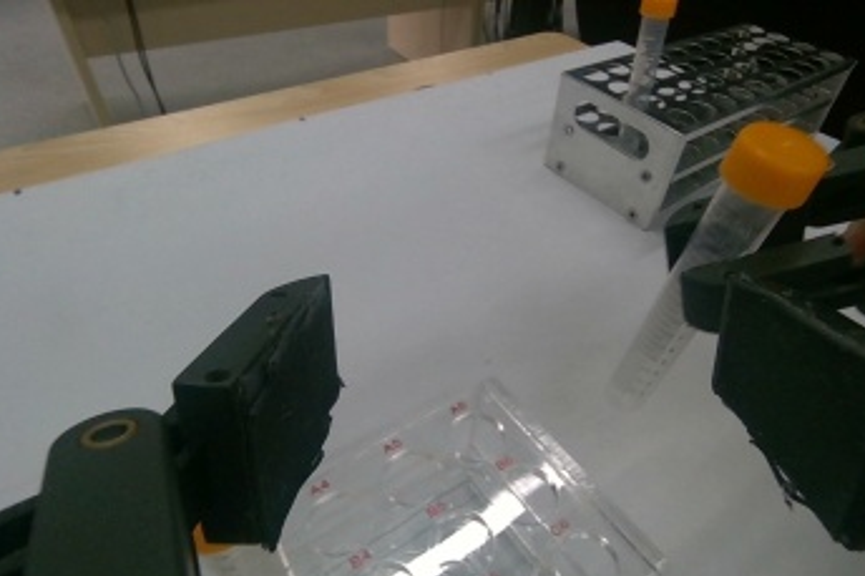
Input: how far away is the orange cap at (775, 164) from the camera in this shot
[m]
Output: 0.118
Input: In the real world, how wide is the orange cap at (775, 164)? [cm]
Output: 2.0
